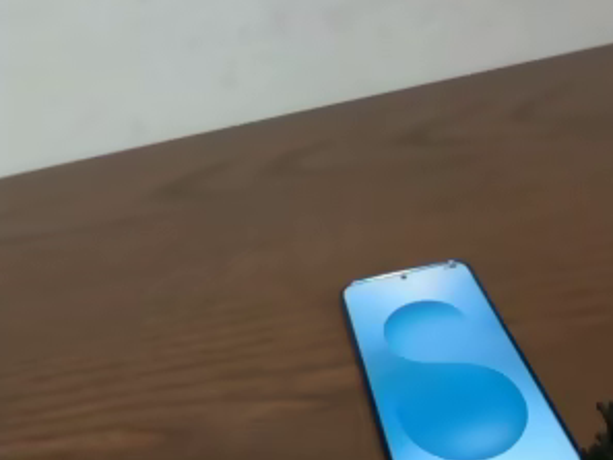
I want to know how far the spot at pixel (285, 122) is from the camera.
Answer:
23.7 inches.
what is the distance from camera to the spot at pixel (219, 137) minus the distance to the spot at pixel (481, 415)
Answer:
12.1 inches.
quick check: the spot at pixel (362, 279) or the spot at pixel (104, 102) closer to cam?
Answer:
The spot at pixel (362, 279).
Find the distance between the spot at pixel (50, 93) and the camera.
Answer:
22.4 inches.
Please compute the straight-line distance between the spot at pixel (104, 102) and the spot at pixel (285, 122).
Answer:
6.4 inches.
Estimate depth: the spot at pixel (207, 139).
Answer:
23.5 inches.
